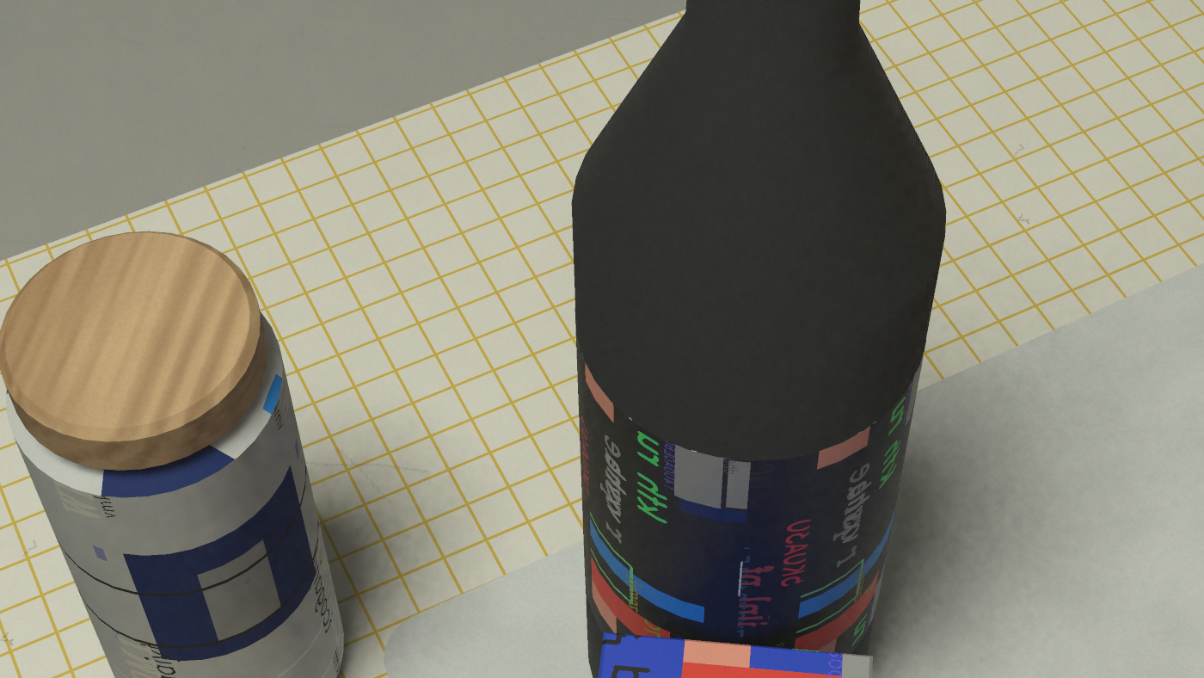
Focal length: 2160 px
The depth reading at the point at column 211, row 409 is 454 mm.
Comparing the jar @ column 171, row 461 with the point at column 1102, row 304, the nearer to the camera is the jar @ column 171, row 461.
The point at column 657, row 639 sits 507 mm from the camera.
